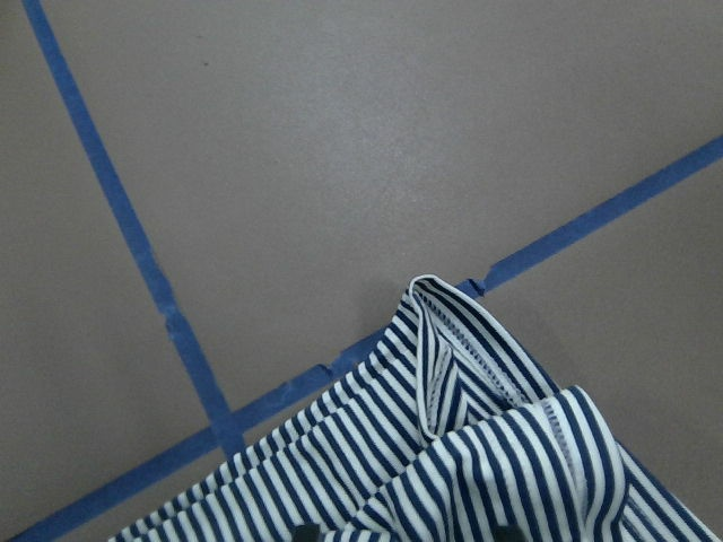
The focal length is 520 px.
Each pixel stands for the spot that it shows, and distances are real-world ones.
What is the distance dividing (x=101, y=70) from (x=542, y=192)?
0.827 ft

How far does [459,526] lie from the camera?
178 mm

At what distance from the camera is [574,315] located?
231 mm

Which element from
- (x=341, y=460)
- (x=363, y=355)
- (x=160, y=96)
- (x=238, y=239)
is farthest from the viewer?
(x=160, y=96)

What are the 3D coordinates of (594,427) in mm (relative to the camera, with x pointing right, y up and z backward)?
(78, -54, -177)

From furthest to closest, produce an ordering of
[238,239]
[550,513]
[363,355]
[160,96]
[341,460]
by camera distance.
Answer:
[160,96] > [238,239] > [363,355] > [341,460] > [550,513]

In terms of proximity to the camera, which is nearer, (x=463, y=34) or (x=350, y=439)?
(x=350, y=439)

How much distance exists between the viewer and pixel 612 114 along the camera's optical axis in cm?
26.9

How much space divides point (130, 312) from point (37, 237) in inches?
2.62

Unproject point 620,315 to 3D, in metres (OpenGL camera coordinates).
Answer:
(0.114, -0.020, -0.230)

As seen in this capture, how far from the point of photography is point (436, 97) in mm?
279

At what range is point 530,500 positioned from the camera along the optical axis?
17.2 centimetres

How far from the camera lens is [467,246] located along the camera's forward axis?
0.806ft

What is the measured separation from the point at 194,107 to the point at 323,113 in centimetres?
7.1

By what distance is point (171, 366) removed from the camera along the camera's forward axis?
0.232 m

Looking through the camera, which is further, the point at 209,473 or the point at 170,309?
the point at 170,309

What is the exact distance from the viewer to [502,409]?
209mm

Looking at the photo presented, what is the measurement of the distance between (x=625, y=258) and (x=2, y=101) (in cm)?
33.9

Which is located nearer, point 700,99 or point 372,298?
point 372,298

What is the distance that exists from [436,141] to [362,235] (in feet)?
0.213

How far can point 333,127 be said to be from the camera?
275 millimetres

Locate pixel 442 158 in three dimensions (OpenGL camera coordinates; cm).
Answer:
(4.0, 5.6, -26.5)

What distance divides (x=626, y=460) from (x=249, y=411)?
15.3 centimetres
